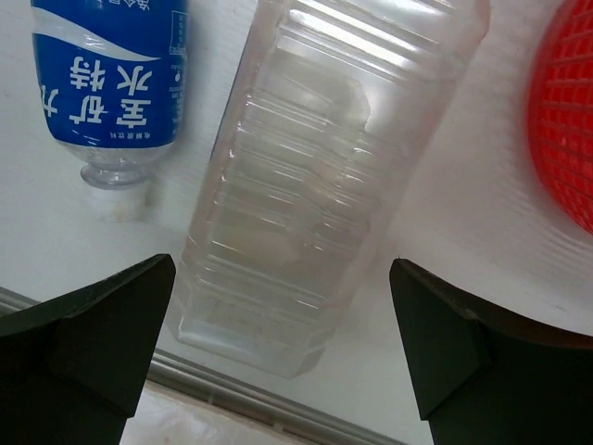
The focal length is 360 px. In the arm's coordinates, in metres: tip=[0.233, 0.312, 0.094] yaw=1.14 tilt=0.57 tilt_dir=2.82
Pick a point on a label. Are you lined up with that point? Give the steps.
Label: pixel (109, 56)
Going straight down, the gripper lands at: (295, 215)
Error right in the picture ≈ -0.070 m
Error up in the picture ≈ 0.082 m
Picture right, in the arm's axes = (cos(yaw), sin(yaw)) = (cos(1.14), sin(1.14)) = (0.418, 0.909)
Picture up, in the arm's axes = (-sin(yaw), cos(yaw)) = (-0.909, 0.418)
Move = error right × picture right + error up × picture up = -0.070 × (0.418, 0.909) + 0.082 × (-0.909, 0.418) = (-0.104, -0.029) m
Goal = tip + move = (0.233, 0.312) + (-0.104, -0.029) = (0.129, 0.283) m
Length of the move = √((-0.104)² + (-0.029)²) = 0.108 m
Lined up (within 0.02 m)? 0.108 ≥ 0.02, so no
